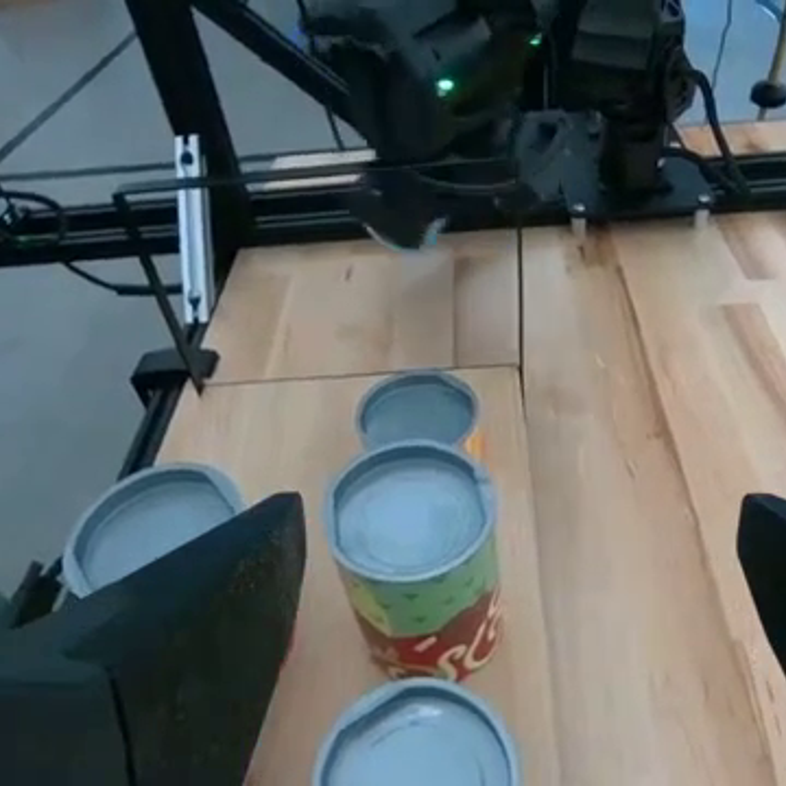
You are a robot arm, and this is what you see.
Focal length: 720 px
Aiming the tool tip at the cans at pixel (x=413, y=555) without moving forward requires 0.03 metres left and 0.09 metres down.
